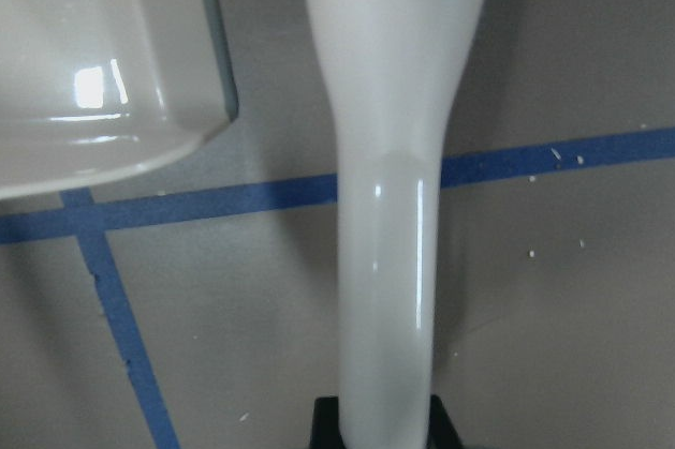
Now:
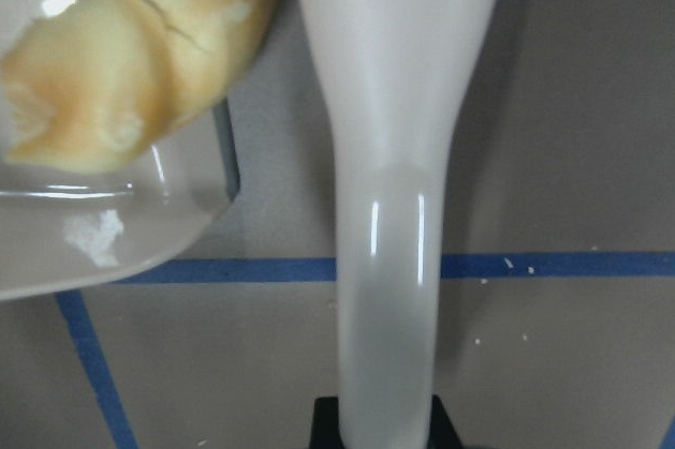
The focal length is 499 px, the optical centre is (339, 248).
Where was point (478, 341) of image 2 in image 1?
[532, 253]
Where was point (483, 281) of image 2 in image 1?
[532, 178]
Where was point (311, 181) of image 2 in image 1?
hidden
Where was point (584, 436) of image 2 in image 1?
[657, 363]
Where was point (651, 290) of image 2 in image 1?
out of view
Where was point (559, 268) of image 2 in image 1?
[609, 154]
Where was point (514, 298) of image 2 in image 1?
[565, 196]
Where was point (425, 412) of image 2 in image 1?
moved
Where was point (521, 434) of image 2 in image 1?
[588, 367]
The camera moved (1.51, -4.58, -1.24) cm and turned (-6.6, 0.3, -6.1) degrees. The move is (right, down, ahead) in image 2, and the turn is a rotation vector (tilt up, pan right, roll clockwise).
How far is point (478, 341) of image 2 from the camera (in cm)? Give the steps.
In image 1: (532, 253)
Lens distortion: small
Without the rotation = (532, 253) rotated by (6.6, -0.3, 6.1) degrees = (531, 216)
Shift in y = 216 - 341 = -125 px
Pixels from centre = 216 - 248 = -32 px
Depth = (focal length * move down - pixels from centre * move ahead) / shift = (499 * (-4.58) - (-32) * (-1.24)) / (-125) = (-2285.42 - 39.68) / (-125) = -2325.1 / (-125) = 18.6 cm
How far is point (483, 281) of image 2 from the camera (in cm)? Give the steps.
In image 1: (532, 178)
Lens distortion: small
Without the rotation = (532, 178) rotated by (6.6, -0.3, 6.1) degrees = (543, 140)
Shift in y = 140 - 281 = -141 px
Pixels from centre = 140 - 248 = -108 px
Depth = (focal length * move down - pixels from centre * move ahead) / shift = (499 * (-4.58) - (-108) * (-1.24)) / (-141) = (-2285.42 - 133.92) / (-141) = -2419.34 / (-141) = 17.2 cm
